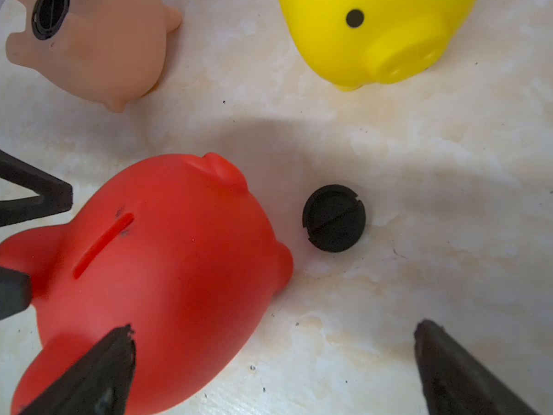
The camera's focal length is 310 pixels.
For the loose black plug versus the peach piggy bank, the bigger one in real life is the peach piggy bank.
The horizontal direction the peach piggy bank must move in the image to reach the loose black plug is right.
For the loose black plug versus the peach piggy bank in the camera frame, the vertical direction is down.
